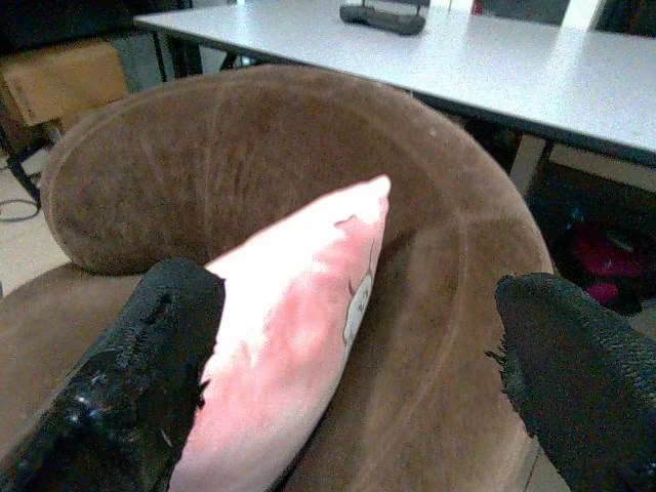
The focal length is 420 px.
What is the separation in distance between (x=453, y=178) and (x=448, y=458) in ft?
0.879

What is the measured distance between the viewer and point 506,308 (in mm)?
101

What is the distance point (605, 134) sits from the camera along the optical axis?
498 millimetres

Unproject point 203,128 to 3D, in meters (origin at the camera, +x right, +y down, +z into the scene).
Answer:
(-0.202, -0.182, 0.661)

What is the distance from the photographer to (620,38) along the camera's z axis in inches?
35.46

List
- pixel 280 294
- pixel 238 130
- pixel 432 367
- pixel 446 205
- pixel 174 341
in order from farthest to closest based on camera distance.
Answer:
pixel 238 130
pixel 446 205
pixel 432 367
pixel 280 294
pixel 174 341

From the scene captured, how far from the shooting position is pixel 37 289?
28.33 inches

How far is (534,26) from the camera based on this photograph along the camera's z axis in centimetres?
99.6

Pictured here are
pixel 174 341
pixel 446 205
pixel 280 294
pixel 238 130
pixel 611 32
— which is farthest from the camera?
pixel 611 32

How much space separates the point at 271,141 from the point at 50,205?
393 millimetres

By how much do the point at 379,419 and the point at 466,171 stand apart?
26.8 cm

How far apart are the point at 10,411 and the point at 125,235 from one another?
0.991 ft

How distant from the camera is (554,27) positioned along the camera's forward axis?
990mm

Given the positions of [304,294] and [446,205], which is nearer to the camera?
[304,294]

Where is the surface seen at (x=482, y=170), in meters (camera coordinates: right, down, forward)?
(0.161, -0.076, 0.438)

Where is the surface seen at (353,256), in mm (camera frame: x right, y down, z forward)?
(17, 10, 297)

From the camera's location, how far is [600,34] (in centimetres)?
93.0

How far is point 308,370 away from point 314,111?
408 mm

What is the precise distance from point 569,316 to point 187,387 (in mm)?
71

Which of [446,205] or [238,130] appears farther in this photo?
[238,130]

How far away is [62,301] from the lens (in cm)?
68.5

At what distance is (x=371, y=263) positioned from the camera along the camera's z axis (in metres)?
0.327

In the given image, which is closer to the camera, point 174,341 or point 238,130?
point 174,341
